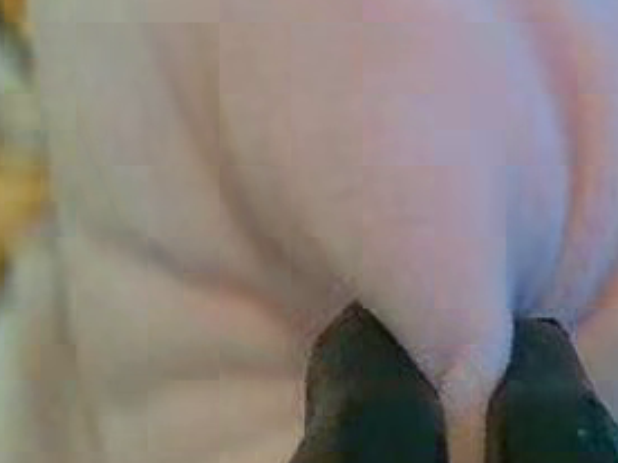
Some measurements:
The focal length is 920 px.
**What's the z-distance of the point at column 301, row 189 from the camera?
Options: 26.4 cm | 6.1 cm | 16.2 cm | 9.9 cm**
9.9 cm

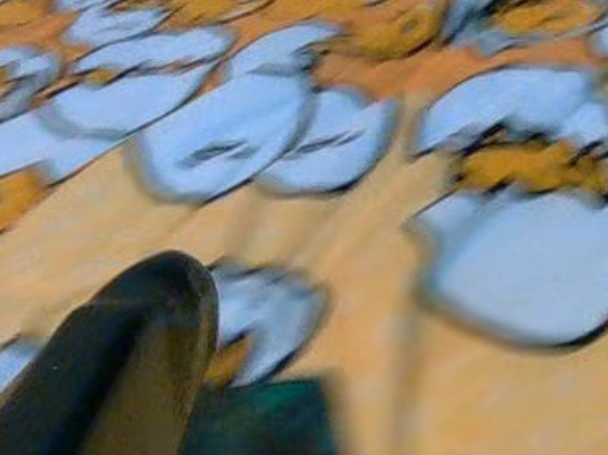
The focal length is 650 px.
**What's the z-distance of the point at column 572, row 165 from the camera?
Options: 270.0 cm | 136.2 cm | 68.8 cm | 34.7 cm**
34.7 cm

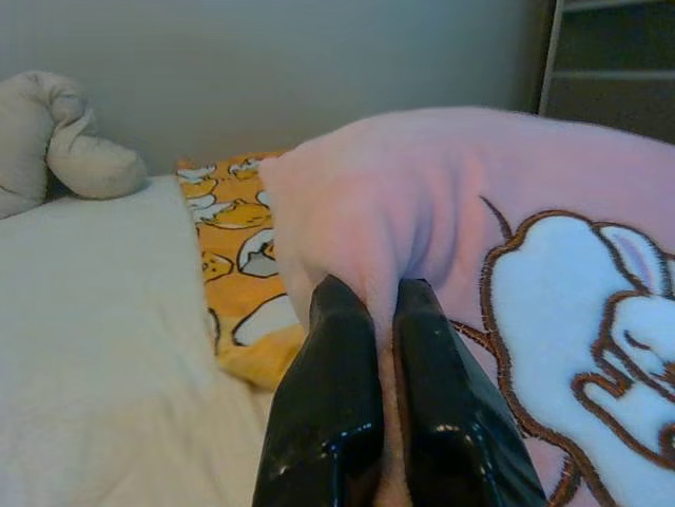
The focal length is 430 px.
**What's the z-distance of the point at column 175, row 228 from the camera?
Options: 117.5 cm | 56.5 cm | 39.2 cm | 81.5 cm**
81.5 cm

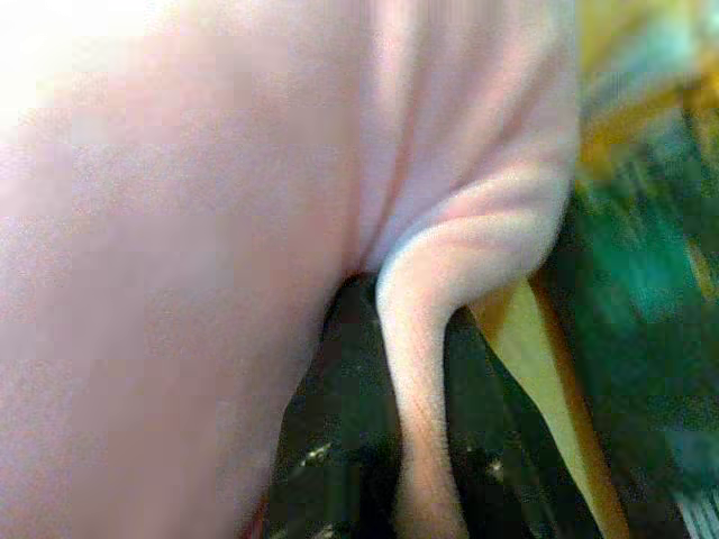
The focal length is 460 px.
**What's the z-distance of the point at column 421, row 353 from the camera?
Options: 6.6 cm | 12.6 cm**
6.6 cm

